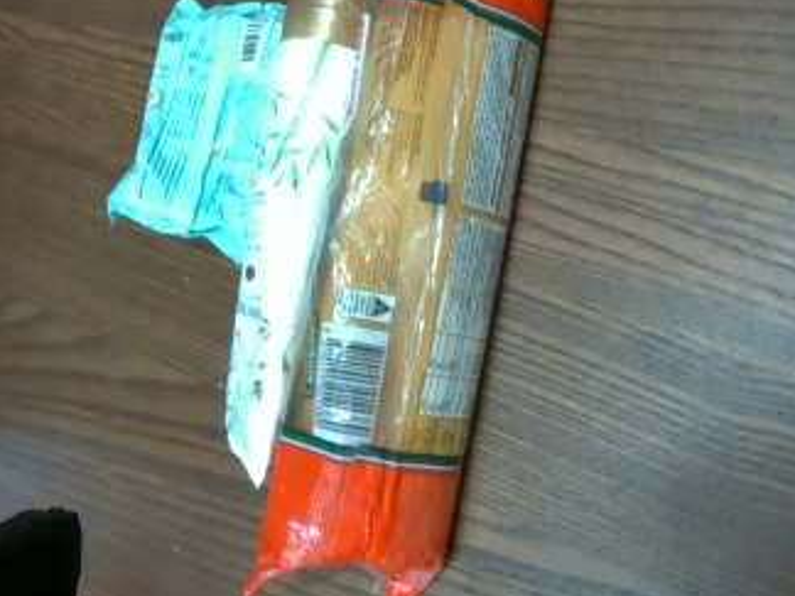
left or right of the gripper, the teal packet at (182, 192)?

left

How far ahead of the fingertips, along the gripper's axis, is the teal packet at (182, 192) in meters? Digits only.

0.285

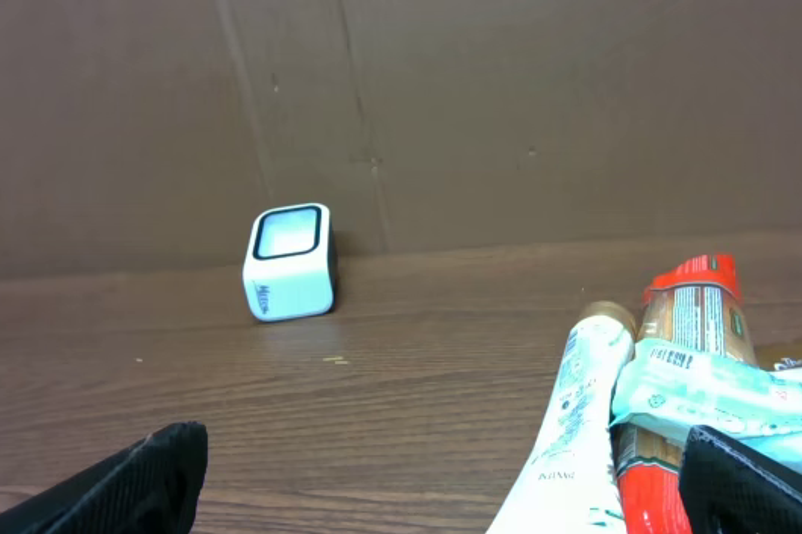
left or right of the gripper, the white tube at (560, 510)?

right

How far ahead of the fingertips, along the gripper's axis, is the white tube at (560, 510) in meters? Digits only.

0.100

